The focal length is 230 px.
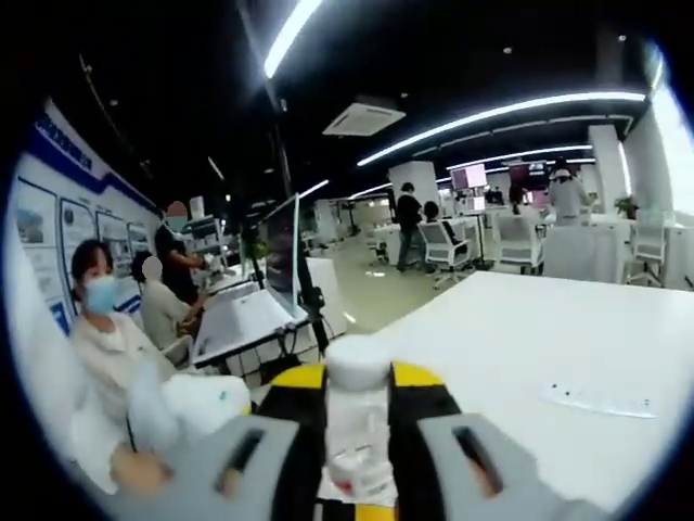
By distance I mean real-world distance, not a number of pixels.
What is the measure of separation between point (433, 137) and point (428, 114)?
4.559 feet

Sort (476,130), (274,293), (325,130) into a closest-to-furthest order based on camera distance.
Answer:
(274,293)
(325,130)
(476,130)

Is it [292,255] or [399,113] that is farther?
[399,113]

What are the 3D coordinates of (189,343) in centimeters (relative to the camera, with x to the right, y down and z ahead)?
(-119.1, 56.5, 121.9)

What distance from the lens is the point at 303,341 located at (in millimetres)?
1952

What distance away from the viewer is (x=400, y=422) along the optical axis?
6.5 centimetres

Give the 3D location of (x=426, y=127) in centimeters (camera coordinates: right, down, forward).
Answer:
(126.9, -247.9, 345.1)

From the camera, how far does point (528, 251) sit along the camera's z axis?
1.790 metres

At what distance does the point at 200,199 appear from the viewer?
11.877 ft

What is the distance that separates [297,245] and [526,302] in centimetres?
66.8

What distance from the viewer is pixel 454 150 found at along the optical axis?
4.700m

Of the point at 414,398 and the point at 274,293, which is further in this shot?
the point at 274,293

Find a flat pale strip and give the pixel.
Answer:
(599, 401)

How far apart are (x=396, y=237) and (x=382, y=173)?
2014 mm

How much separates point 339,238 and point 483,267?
333.7 cm

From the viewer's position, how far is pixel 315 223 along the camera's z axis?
5.243 m

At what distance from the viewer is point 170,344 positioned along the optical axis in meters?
1.099

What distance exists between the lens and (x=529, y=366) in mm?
317
